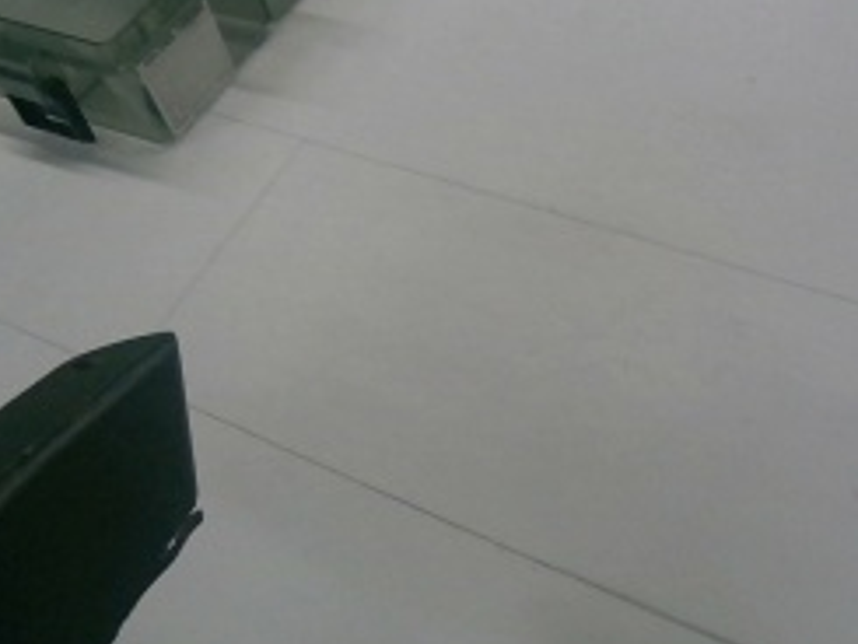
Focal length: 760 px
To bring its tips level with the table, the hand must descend 0.07 meters.
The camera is 0.17 meters above the table.
